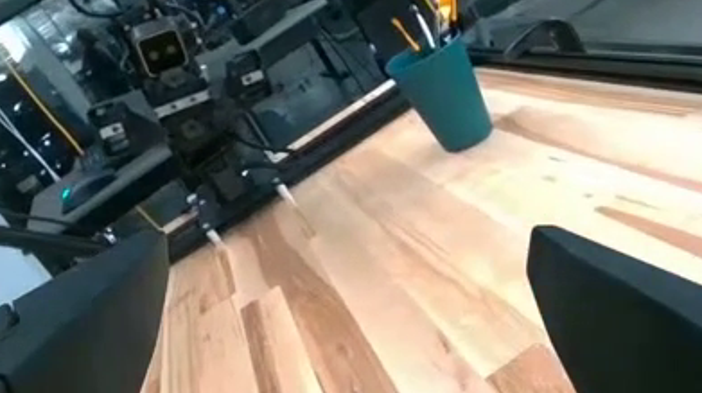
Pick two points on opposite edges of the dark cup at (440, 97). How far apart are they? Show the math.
True size ≈ 6.5 cm
Endpoints: (413, 107), (477, 84)
Size in pixels = √((477 - 413)² + (107 - 84)²) = 68 px
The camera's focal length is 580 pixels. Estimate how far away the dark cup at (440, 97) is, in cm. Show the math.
Depth = focal length × true size / size in pixels = 580 × 6.5 / 68 = 55.4 cm
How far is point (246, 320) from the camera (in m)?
0.527
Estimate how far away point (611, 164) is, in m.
0.434
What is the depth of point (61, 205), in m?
1.178
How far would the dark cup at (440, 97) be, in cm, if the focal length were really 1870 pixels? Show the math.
Depth = focal length × true size / size in pixels = 1870 × 6.5 / 68 = 178.8 cm
